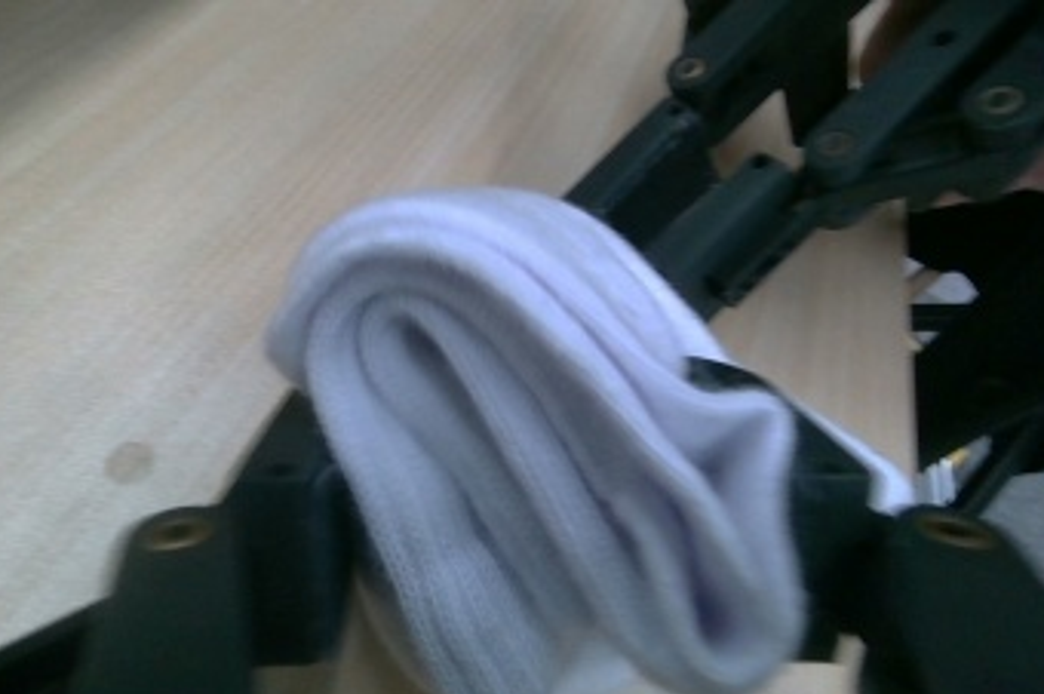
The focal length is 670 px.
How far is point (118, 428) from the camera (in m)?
0.098
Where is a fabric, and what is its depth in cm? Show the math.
Pixel: (566, 483)
Endpoints: (453, 190), (648, 678)
Apparent size = √((648 - 453)² + (678 - 190)²) = 526 px
Real size ≈ 5.8 cm
Depth = focal length · real size / apparent size = 670 · 5.8 / 526 = 7.4 cm
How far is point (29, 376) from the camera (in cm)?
9.7
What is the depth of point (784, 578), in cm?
6.7
